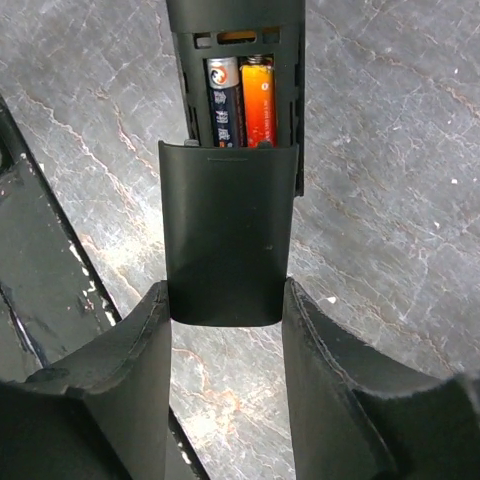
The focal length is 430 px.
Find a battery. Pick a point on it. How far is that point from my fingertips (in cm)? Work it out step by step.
Where the fingertips would meet: at (229, 291), depth ≈ 14.9 cm
Battery: at (222, 67), depth ≈ 12.2 cm
Forward = object depth - fingertip depth = 12.2 - 14.9 = -2.7 cm
Right of the fingertips ≈ -0.2 cm
Down from the fingertips ≈ -6.6 cm
Total distance = √(forward² + right² + down²) = √((-2.7)² + (-0.2)² + (-6.6)²) = 7.1 cm
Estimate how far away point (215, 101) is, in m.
0.12
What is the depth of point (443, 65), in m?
0.25
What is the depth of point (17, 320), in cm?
29.7
